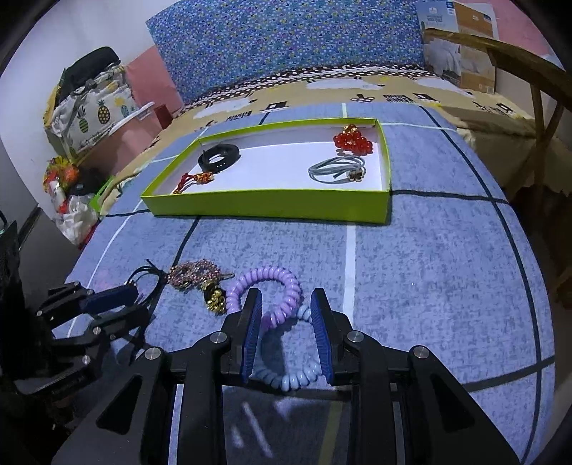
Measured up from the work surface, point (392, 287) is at 0cm.
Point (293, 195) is 3cm above the work surface.
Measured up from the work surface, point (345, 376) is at 5cm.
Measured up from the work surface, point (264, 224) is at 0cm.
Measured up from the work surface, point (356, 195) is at 3cm.
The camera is 13cm above the work surface.
